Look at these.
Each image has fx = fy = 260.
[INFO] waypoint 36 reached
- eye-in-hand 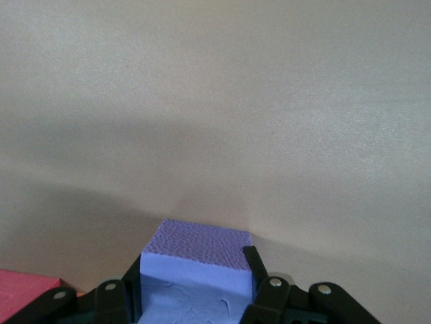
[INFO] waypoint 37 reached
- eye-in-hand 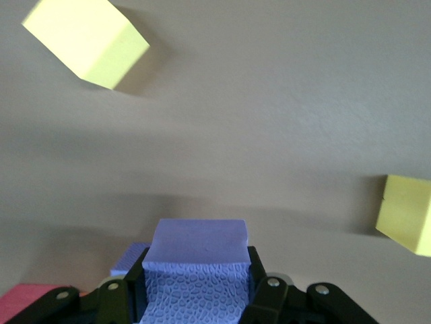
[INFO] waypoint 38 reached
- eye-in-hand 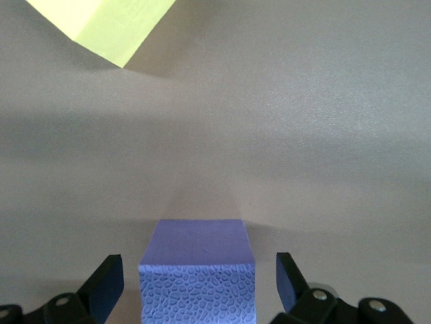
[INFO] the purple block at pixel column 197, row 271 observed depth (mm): 128
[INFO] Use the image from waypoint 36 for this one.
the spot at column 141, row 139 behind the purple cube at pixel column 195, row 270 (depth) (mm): 52
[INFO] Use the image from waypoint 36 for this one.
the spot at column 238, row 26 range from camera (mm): 166
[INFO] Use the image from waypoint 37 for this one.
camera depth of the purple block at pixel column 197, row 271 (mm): 128
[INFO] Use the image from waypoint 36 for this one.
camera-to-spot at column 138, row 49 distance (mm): 170
